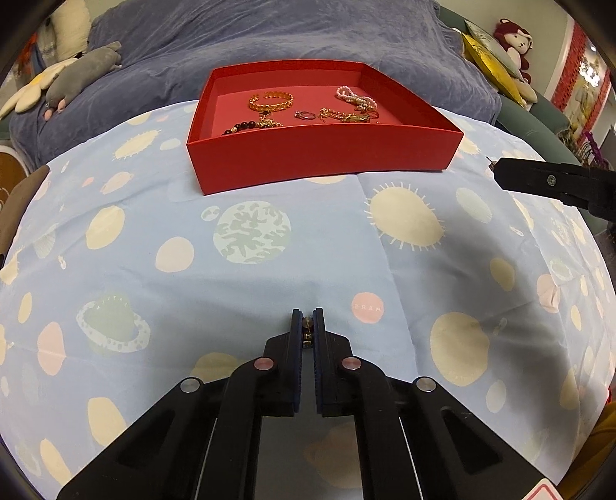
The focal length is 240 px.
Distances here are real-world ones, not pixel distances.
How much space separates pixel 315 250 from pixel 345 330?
5.3cm

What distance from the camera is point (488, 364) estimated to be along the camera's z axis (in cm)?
11.5

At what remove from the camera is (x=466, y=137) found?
0.29 m

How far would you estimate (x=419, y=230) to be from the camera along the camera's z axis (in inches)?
6.64

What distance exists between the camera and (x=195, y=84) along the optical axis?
20.42 inches

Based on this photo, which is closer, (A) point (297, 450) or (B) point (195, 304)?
(A) point (297, 450)

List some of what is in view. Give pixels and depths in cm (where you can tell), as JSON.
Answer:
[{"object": "small gold earring", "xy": [307, 330]}, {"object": "red box", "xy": [320, 162], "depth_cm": 17.5}, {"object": "red plush", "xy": [514, 42]}]

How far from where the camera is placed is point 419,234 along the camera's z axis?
16.7 centimetres

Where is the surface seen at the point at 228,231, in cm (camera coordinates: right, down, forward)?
(-5.4, -1.8, 15.3)

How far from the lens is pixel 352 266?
148mm

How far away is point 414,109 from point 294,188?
7.55 inches

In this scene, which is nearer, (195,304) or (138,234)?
(195,304)

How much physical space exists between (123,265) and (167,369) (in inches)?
3.27

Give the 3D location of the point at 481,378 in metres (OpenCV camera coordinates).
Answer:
(0.112, 0.078, 0.111)

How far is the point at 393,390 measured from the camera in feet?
0.22

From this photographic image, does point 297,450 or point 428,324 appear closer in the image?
point 297,450

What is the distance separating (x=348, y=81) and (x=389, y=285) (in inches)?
13.85

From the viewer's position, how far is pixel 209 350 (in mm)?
113
